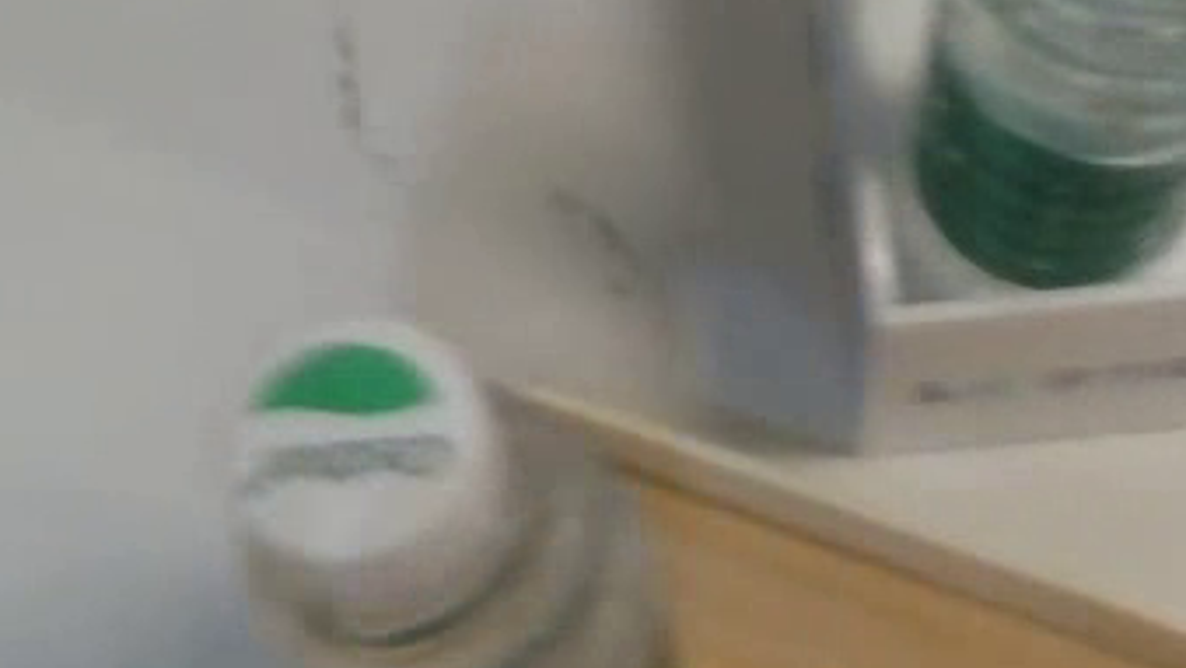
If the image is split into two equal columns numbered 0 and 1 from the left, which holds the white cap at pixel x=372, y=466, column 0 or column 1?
Column 0
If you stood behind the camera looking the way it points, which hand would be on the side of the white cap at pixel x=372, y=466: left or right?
Left
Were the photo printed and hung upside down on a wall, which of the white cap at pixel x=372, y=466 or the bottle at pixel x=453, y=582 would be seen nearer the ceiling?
The bottle
